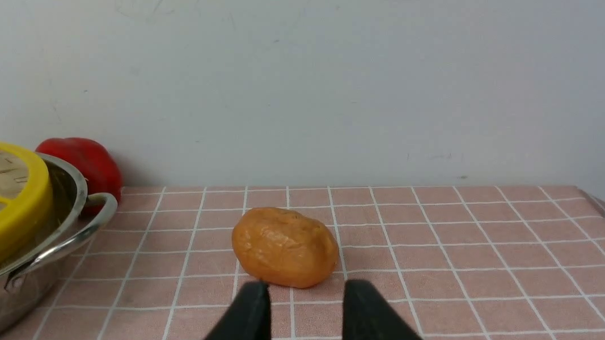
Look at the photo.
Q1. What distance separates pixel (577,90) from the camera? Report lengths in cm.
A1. Roughly 56.9cm

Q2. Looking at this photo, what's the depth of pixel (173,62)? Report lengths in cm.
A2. Roughly 54.7cm

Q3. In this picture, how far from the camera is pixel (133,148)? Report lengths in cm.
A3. Roughly 59.1cm

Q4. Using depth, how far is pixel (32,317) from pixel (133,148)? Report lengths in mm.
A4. Roughly 234mm

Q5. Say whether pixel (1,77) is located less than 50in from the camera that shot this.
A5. Yes

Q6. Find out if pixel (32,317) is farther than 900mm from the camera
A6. No

